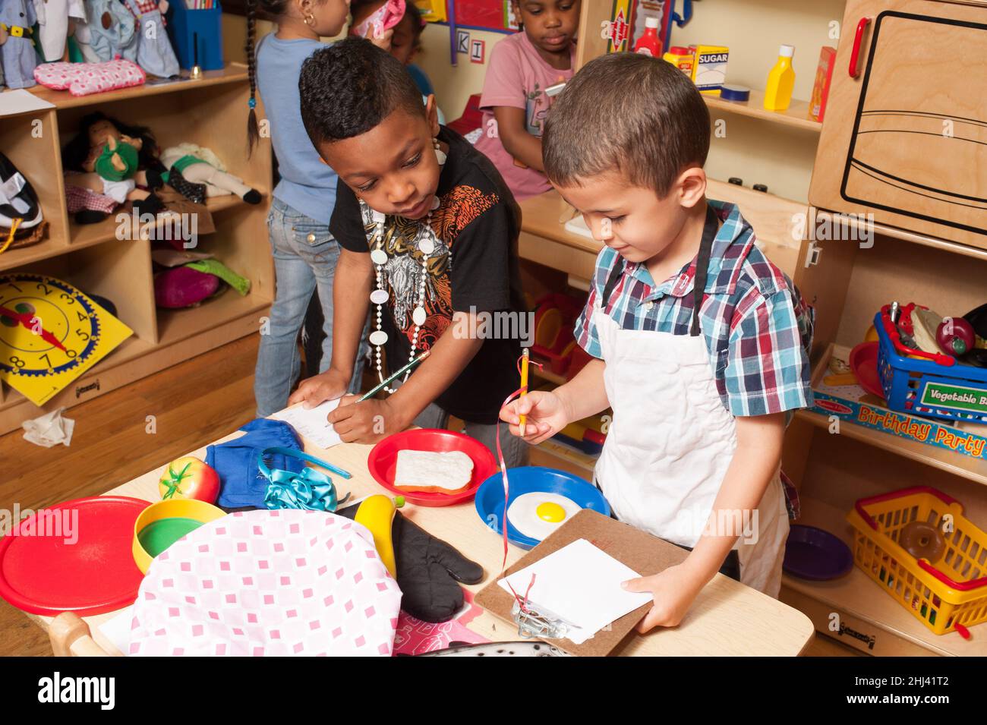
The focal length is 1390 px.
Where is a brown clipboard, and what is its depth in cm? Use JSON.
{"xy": [609, 543], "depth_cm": 149.4}
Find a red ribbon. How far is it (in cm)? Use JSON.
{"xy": [506, 487], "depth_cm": 153.6}
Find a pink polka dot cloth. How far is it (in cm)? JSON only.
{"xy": [267, 590], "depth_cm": 138.2}
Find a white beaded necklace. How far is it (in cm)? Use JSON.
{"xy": [381, 293], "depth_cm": 189.6}
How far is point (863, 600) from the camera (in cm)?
228.6
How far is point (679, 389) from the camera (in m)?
1.520
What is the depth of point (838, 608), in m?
2.271
